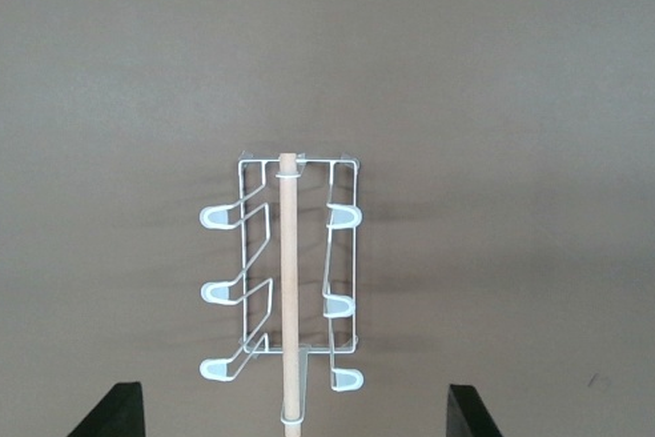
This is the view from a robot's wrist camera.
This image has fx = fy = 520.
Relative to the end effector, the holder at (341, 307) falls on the right.
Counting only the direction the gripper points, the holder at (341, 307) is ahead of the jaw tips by 28.5 centimeters.
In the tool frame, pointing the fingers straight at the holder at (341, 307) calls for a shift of 2.2 centimeters right and 3.9 centimeters down.
